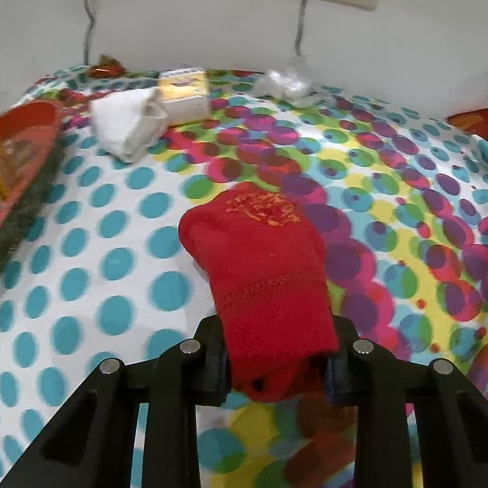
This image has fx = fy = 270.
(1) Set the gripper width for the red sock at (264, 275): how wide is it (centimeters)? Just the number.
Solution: 4.1
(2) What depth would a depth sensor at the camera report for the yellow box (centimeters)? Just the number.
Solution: 22.7
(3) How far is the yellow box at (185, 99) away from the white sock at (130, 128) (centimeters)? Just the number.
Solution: 6.2
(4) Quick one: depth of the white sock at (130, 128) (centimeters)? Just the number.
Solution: 19.3
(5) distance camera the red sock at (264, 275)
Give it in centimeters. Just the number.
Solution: 9.0
